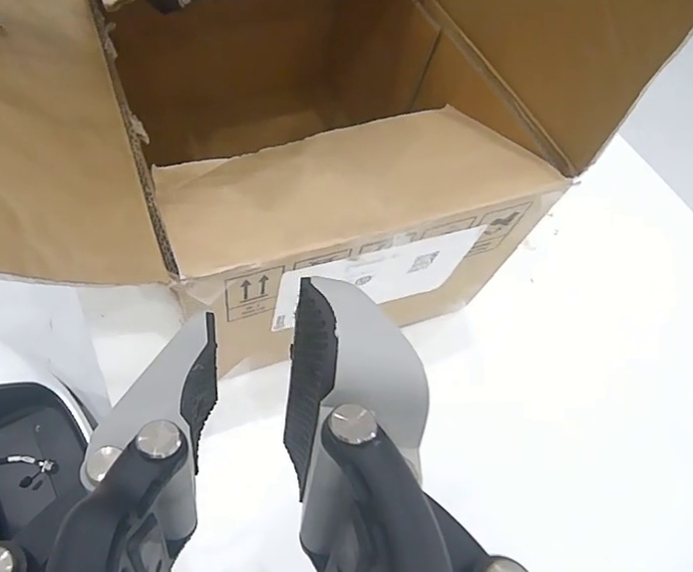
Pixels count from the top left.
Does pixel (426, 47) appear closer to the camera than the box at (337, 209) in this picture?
no
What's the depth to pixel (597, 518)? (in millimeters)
363 millimeters
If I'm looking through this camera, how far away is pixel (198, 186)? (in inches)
9.9 inches
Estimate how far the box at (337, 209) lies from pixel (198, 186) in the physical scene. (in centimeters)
7.5 centimeters
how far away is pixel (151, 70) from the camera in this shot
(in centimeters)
39.8 centimeters
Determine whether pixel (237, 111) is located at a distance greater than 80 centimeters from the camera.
no
